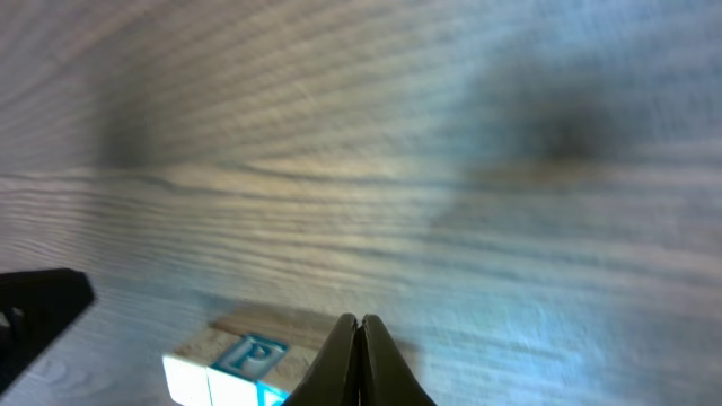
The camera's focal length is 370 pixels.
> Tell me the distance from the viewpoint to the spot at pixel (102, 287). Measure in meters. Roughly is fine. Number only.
0.25
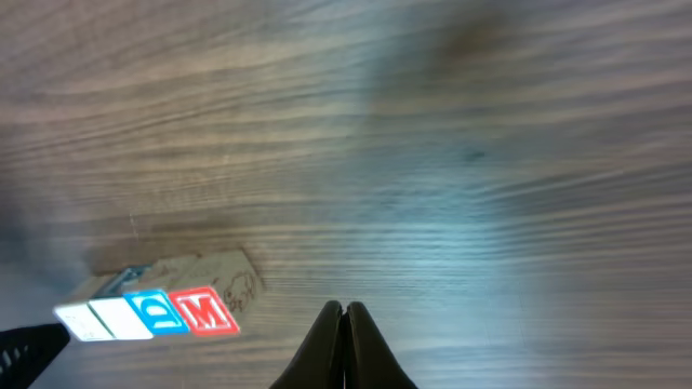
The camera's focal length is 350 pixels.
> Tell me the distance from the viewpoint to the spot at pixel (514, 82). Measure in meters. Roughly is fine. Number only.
0.12
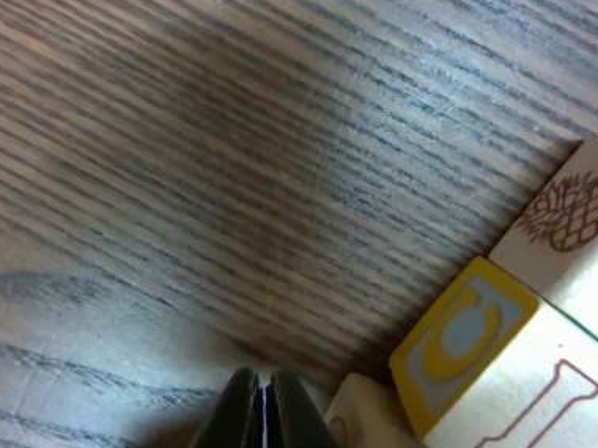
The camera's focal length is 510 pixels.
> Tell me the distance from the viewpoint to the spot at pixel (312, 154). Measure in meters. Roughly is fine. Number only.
0.10
